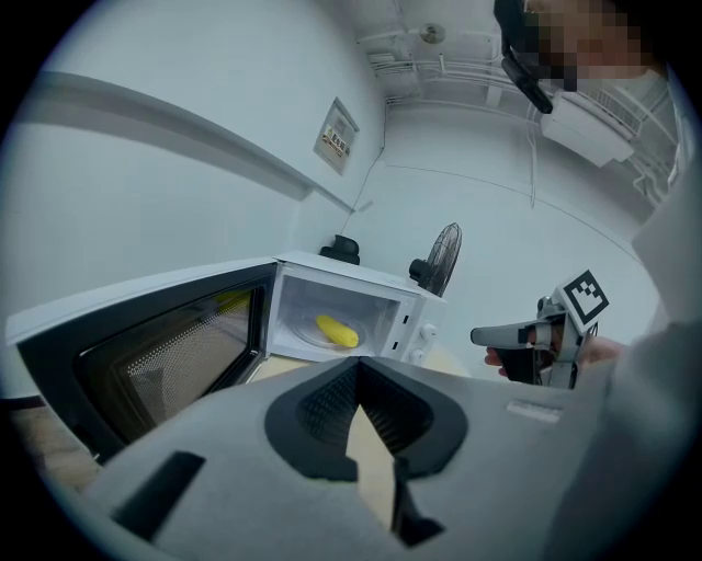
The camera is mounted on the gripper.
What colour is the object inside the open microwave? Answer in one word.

Yellow

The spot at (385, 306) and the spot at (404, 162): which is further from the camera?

spot at (404, 162)

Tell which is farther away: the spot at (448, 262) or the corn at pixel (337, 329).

spot at (448, 262)

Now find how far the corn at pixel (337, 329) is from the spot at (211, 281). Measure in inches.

13.6

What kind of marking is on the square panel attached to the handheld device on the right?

It has a black-and-white blocky pattern, like a fiducial marker.

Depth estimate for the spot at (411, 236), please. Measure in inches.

63.4

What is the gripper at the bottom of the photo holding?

It doesn't appear to be holding anything.

